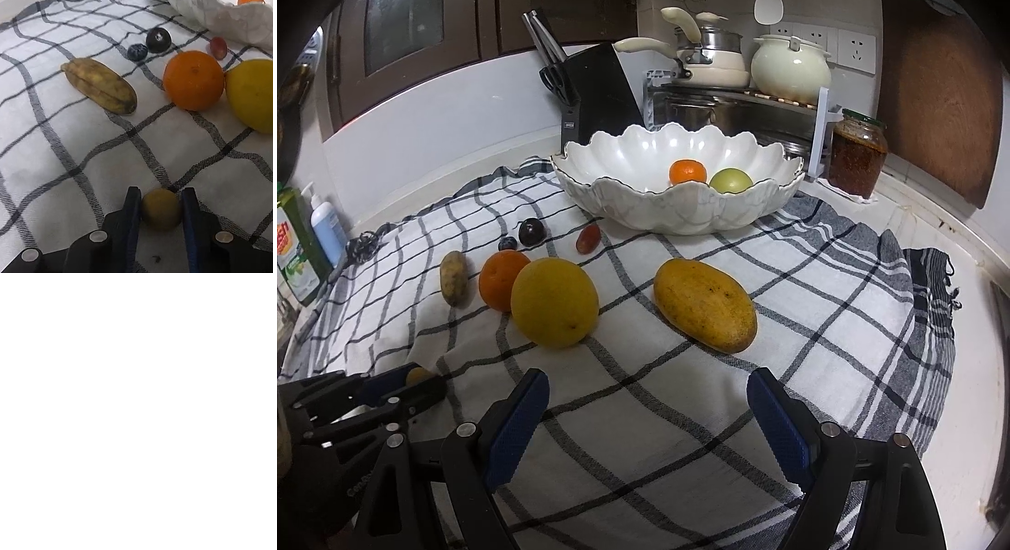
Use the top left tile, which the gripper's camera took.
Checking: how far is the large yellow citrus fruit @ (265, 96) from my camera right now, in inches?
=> 5.7 in
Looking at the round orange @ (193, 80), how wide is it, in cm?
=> 4.7 cm
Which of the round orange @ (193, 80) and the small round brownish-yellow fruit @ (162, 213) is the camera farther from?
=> the round orange
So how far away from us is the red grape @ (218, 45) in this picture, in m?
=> 0.231 m
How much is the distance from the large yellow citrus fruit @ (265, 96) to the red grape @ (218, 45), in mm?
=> 113 mm
